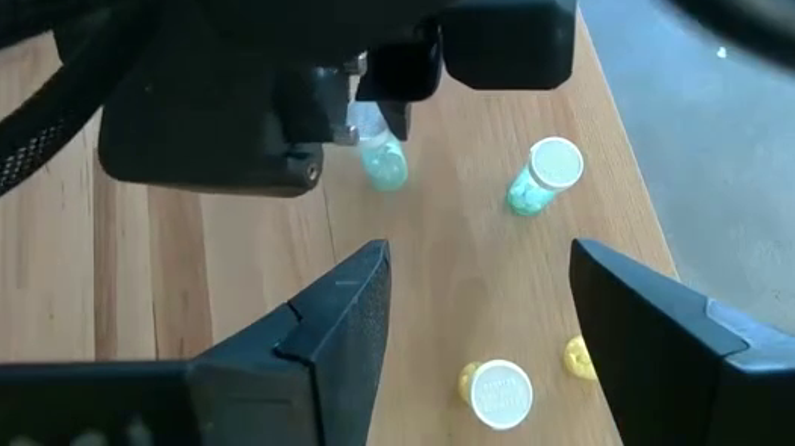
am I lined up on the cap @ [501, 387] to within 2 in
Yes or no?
no

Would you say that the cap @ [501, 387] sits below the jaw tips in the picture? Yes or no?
Yes.

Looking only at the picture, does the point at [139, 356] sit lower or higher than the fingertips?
In the picture, the point at [139, 356] appears lower than the fingertips.

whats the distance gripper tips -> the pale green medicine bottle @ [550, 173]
5.4 in away.

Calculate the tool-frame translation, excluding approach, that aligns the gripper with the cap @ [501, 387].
Move the gripper 0.6 in right and 3.9 in down.

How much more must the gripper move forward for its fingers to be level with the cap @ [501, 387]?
Around 2.5 in forward.

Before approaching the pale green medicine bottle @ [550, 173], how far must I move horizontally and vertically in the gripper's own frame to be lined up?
Move 1.7 in right and 1.1 in down.

